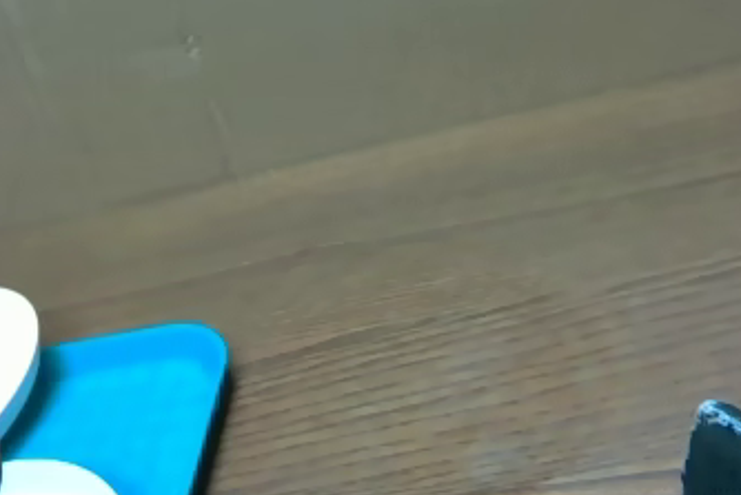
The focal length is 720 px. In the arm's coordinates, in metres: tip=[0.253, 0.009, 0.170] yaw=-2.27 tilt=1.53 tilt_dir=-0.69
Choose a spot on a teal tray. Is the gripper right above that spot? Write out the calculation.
Teal tray: at (125, 411)
Where the gripper would land: below the picture
Offset right in the picture ≈ -0.171 m
Offset up in the picture ≈ 0.226 m
Picture right, in the arm's axes = (cos(yaw), sin(yaw)) = (cos(-2.27), sin(-2.27)) = (-0.644, -0.765)
Picture up, in the arm's axes = (-sin(yaw), cos(yaw)) = (0.765, -0.644)
Move = offset right * picture right + offset up * picture up = -0.171 * (-0.644, -0.765) + 0.226 * (0.765, -0.644) = (0.283, -0.015) m
Target = tip + move = (0.253, 0.009) + (0.283, -0.015) = (0.536, -0.006) m
Distance to move = sqrt(0.283^2 + (-0.015)^2) = 0.283 m
Lined up (within 0.02 m)? 0.283 >= 0.02, so no
